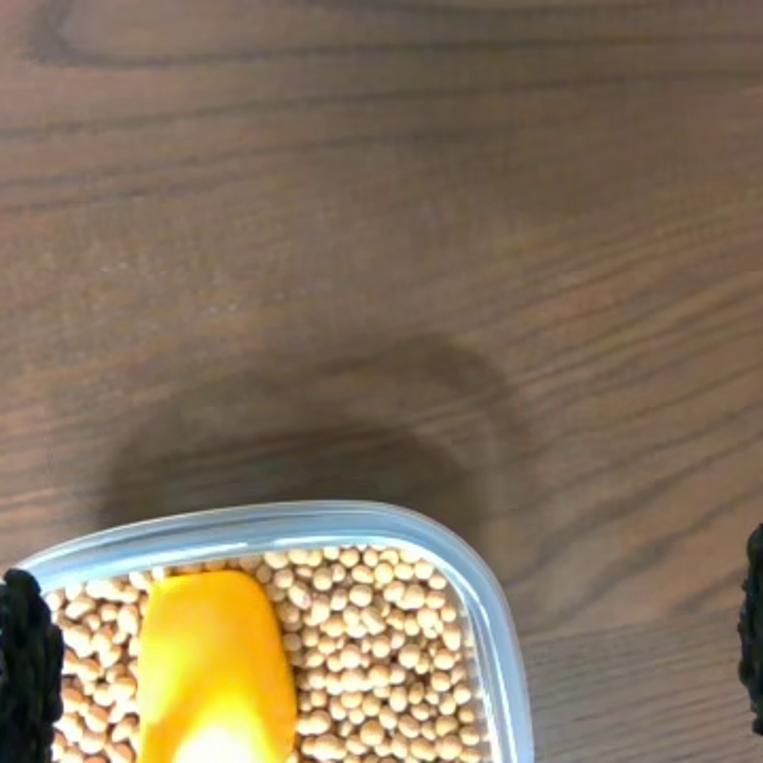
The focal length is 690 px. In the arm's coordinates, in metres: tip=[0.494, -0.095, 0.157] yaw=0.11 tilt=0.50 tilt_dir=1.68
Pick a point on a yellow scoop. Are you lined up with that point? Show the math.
Yellow scoop: at (217, 685)
Spot straight below the gripper: (378, 527)
Gap right in the image ≈ -0.042 m
Gap up in the image ≈ -0.040 m
Image right, in the arm's axes = (cos(yaw), sin(yaw)) = (cos(0.11), sin(0.11)) = (0.994, 0.110)
Image up, in the arm's axes = (-sin(yaw), cos(yaw)) = (-0.110, 0.994)
Move = gap right × image right + gap up × image up = -0.042 × (0.994, 0.110) + (-0.040) × (-0.110, 0.994) = (-0.037, -0.044) m
New position = tip + move = (0.494, -0.095) + (-0.037, -0.044) = (0.457, -0.139) m
Length of the move = √((-0.037)² + (-0.044)²) = 0.057 m
Lined up (within 0.02 m)? 0.057 ≥ 0.02, so no
